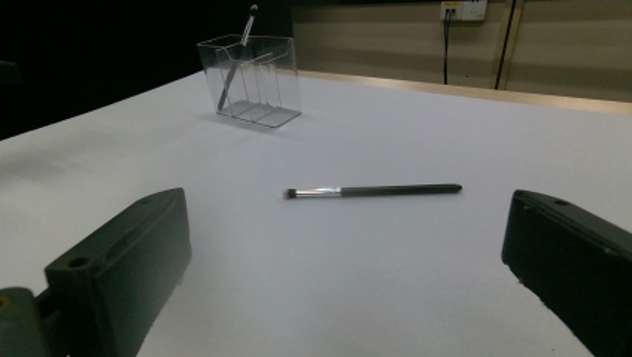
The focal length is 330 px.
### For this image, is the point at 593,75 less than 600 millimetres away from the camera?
No

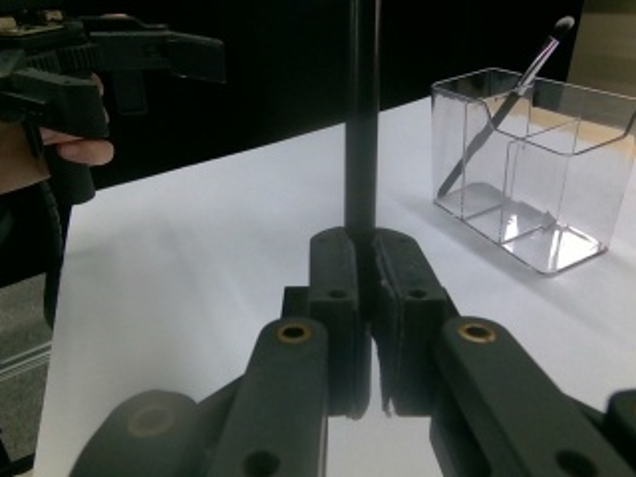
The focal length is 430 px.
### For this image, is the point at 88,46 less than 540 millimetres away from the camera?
Yes

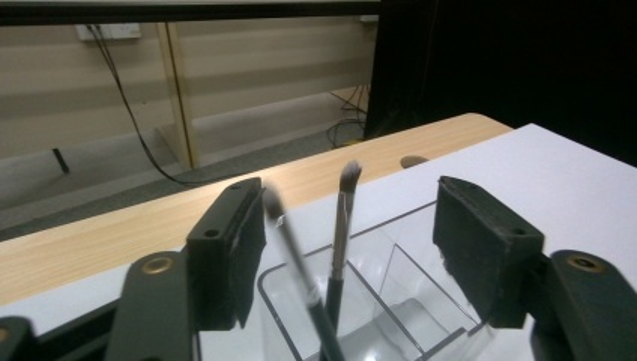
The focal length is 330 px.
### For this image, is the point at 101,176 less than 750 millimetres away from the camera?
No

